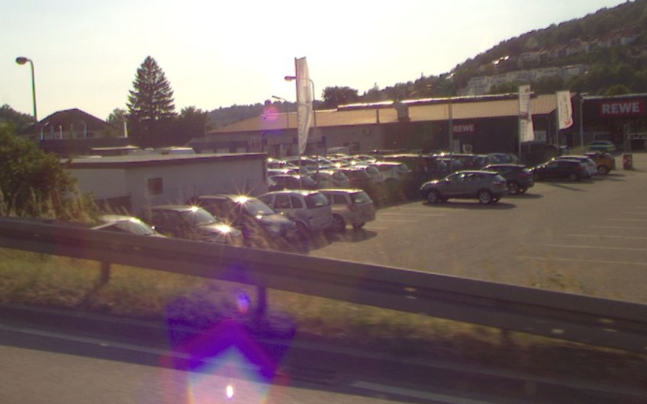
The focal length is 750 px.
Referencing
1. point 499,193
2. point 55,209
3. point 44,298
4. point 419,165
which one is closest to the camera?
point 44,298

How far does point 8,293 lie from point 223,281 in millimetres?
2373

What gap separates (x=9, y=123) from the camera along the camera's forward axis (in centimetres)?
1504

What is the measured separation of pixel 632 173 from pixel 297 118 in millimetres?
40102

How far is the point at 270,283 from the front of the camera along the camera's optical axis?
20.2ft

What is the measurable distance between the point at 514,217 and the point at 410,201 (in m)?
9.34

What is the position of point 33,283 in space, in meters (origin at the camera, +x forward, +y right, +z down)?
(7.53, -2.99, 0.80)

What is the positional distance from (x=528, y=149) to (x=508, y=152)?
1585mm

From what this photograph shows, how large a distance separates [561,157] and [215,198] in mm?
47092

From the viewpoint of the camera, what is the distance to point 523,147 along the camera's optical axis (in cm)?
6107

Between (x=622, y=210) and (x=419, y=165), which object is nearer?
(x=622, y=210)

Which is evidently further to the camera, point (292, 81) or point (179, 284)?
point (292, 81)

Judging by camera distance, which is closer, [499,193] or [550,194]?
[499,193]

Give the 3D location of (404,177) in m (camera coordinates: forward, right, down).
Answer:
(41.83, 4.41, -1.33)

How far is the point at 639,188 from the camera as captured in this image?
156 feet

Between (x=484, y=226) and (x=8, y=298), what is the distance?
79.5ft

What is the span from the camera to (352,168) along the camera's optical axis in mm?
41222

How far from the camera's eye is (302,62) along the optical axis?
107 feet

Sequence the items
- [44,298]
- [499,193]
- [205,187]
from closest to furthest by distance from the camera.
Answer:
[44,298], [205,187], [499,193]

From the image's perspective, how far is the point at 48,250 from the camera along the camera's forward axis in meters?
7.33

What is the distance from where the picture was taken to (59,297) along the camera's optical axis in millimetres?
6936

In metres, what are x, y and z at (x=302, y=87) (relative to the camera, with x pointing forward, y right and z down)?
(32.69, -0.95, -4.85)

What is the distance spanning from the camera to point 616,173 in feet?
211
